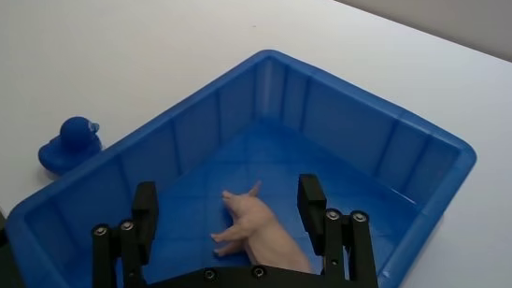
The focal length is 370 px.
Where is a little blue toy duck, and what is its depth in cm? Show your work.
Location: (70, 144)
Edges: (41, 163), (98, 125)
Size in the image = sqrt((98 - 41)^2 + (163 - 125)^2) = 69 px
Real size ≈ 5.6 cm
Depth = focal length * real size / size in the image = 370 * 5.6 / 69 = 30.0 cm
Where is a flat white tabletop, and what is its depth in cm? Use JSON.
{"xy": [107, 58], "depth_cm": 45.6}
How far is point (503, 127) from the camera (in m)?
0.346
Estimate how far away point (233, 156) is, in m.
0.324
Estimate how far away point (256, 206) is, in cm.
25.5
